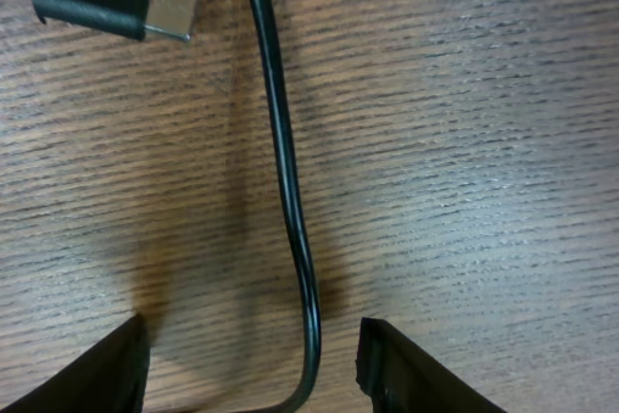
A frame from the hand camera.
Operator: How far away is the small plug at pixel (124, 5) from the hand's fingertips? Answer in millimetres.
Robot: 75 mm.
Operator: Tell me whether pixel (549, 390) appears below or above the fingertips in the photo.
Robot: Below.
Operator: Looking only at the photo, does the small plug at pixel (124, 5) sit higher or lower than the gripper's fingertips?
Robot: Higher.
